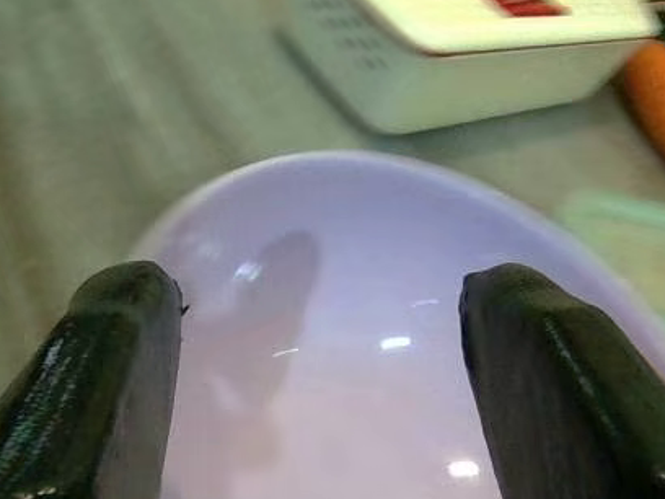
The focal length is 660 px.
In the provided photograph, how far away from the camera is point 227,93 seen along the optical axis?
0.253 metres

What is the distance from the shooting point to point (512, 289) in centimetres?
8.8

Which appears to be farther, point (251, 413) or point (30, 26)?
point (30, 26)

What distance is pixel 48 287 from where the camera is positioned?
17.3cm

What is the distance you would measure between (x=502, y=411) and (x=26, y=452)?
5.7 centimetres

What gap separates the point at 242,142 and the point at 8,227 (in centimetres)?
8.6

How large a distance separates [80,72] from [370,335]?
0.453ft

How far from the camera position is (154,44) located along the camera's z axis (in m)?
0.256

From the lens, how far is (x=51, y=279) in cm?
17.5

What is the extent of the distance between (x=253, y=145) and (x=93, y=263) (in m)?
0.079

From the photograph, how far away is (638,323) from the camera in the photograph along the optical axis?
18.5 centimetres

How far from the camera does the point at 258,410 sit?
0.168m

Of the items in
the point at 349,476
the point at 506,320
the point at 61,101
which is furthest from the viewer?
the point at 61,101

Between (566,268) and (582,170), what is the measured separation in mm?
137

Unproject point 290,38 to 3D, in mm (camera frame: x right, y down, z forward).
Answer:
(-18, -92, 292)

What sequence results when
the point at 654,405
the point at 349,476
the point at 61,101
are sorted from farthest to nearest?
the point at 61,101
the point at 349,476
the point at 654,405

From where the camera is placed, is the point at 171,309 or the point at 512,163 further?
the point at 512,163

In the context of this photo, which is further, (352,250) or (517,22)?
(517,22)

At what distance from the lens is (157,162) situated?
21.5 cm

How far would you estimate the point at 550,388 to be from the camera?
7.1 cm

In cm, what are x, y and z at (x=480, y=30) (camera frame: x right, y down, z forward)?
(5.1, -7.6, 23.5)

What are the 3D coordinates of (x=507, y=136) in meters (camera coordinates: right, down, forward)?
(0.079, -0.051, 0.302)

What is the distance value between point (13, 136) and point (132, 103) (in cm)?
4.3
